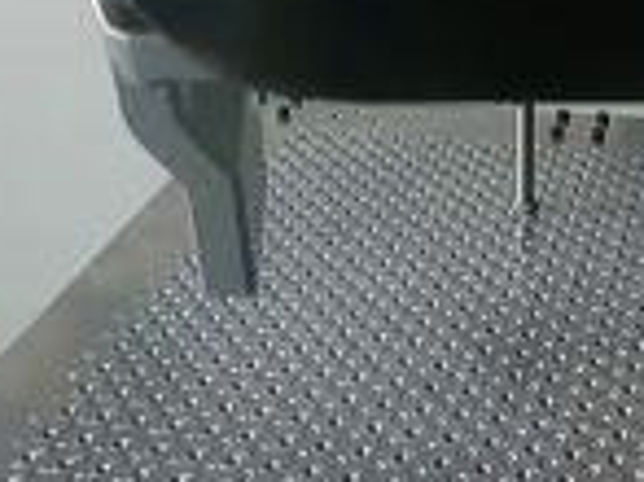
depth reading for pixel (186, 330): 76 cm
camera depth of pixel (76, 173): 174 cm
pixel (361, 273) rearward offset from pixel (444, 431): 14 cm
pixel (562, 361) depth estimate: 71 cm
